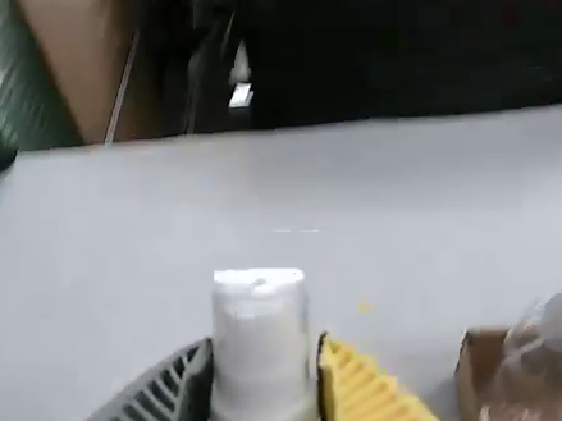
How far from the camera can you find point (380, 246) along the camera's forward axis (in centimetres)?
42.5

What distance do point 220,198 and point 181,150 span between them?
67 millimetres

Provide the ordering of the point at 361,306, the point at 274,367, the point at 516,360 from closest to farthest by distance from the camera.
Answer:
the point at 274,367
the point at 516,360
the point at 361,306

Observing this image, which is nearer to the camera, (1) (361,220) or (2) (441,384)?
(2) (441,384)

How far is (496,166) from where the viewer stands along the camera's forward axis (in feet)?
1.51

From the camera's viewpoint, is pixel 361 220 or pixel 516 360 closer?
pixel 516 360

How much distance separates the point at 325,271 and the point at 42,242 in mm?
223

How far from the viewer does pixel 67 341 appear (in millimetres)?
396

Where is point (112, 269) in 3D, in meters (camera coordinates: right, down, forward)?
(-0.127, 0.044, 0.430)

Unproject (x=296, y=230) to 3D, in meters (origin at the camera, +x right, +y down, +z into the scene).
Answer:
(0.012, 0.016, 0.440)

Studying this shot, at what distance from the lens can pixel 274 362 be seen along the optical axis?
11.3 cm

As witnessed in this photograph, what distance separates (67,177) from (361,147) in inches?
9.87

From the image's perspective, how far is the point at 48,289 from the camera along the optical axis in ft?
1.39

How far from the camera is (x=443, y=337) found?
37.7 centimetres

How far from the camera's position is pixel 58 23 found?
92.0 cm

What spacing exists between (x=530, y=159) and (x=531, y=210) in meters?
0.05

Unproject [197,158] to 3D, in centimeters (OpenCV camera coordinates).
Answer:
(-7.1, -4.5, 49.4)

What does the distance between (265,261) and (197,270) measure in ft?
0.17

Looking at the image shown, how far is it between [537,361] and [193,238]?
25.1 centimetres

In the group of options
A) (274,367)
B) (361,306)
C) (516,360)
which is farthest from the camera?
(361,306)

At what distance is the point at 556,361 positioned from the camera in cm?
30.7

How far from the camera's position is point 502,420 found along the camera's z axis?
33.6 centimetres
